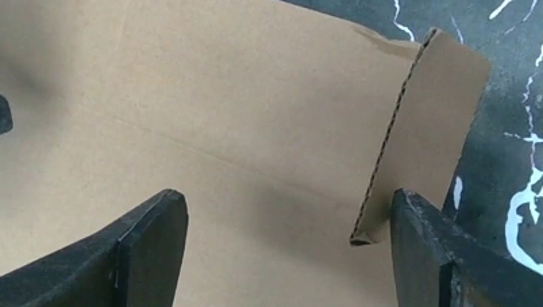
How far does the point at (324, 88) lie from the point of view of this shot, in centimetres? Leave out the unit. 19.8
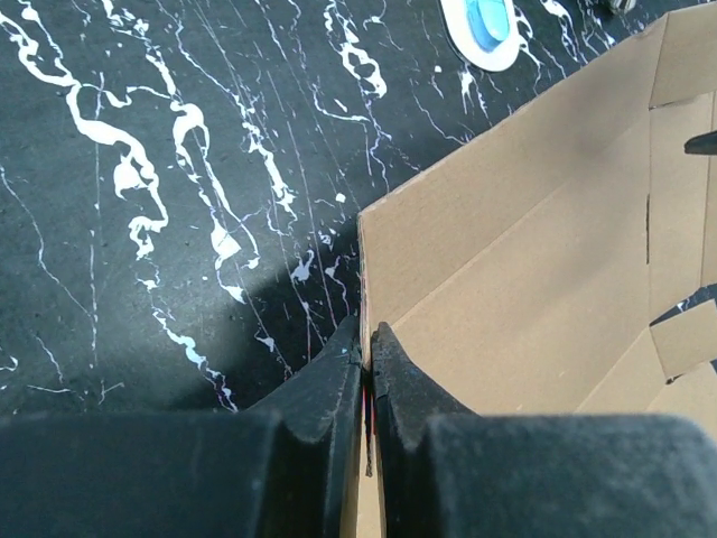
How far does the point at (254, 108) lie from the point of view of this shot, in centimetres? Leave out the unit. 30.2
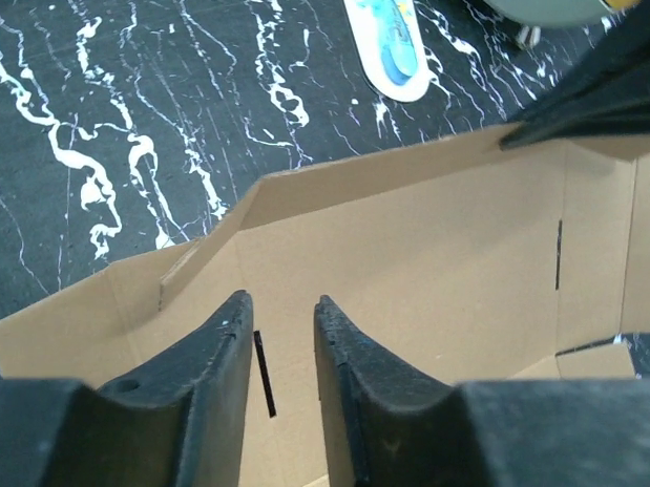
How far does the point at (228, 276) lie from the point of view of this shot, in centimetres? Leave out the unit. 23.1
